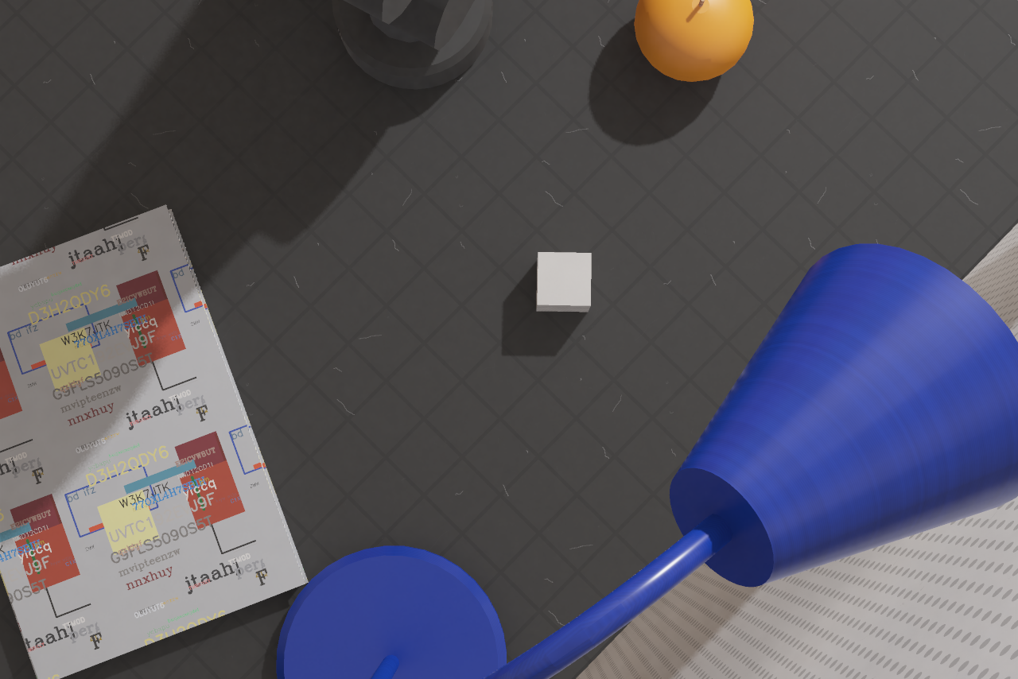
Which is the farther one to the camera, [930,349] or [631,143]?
[631,143]

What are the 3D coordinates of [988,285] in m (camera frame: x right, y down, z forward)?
(0.468, -0.053, 1.478)

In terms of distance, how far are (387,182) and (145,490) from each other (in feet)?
0.75

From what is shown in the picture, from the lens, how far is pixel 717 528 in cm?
43.1

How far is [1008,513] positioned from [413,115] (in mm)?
404

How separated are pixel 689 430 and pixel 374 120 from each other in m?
0.26

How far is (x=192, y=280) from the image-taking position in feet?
2.88

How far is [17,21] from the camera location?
90.7 centimetres

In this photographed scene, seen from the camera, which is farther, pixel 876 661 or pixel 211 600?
pixel 211 600

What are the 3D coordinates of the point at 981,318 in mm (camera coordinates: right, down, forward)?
(137, -6, 440)

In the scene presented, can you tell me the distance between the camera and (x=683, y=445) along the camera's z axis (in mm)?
883

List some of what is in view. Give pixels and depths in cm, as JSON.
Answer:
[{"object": "block", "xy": [563, 281], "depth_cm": 86.1}]

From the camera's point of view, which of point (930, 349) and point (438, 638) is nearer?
point (930, 349)

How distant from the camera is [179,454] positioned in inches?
34.17

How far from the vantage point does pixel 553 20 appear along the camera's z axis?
2.977ft

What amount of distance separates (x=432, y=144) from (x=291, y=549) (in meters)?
0.25

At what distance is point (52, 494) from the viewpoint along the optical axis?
86.6 centimetres

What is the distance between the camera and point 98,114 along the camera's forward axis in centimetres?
90.2
